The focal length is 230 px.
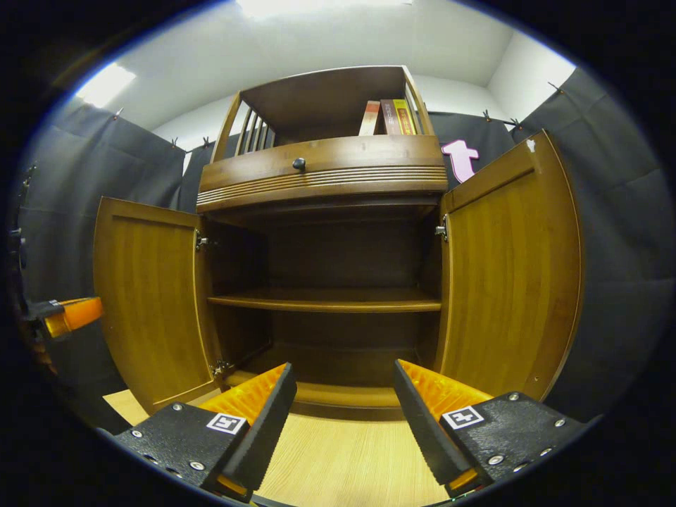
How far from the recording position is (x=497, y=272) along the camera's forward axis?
0.221 meters

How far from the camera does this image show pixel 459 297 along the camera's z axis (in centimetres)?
33.1

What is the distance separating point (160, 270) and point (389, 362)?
762mm

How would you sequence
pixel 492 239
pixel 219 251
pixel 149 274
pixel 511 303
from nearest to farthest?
pixel 511 303, pixel 492 239, pixel 149 274, pixel 219 251

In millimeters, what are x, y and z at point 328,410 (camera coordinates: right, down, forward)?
(-26, 531, 521)

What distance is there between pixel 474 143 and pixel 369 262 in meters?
0.931

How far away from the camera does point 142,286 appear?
1.095ft

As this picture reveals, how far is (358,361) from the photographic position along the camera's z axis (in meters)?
0.713

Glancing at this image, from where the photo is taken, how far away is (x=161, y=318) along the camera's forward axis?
0.371 meters

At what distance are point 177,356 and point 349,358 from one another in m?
0.585

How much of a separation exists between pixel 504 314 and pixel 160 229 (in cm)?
63.7

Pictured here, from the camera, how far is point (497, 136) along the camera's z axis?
0.861m

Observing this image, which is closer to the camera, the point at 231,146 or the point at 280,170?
the point at 280,170

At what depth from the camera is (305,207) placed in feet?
1.568

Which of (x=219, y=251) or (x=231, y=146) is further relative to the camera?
(x=231, y=146)

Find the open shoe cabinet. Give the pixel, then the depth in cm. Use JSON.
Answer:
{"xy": [322, 176], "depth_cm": 45.2}

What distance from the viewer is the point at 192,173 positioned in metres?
1.260

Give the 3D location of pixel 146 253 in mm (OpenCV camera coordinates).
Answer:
(-406, -4, 352)
